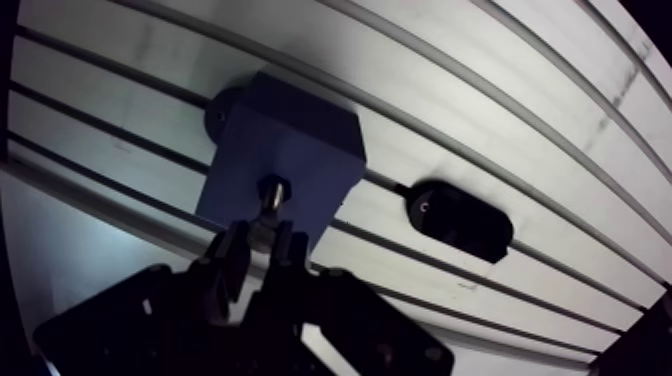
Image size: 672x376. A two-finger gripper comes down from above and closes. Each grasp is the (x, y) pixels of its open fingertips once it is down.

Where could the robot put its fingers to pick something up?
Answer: [[440, 251], [471, 172]]

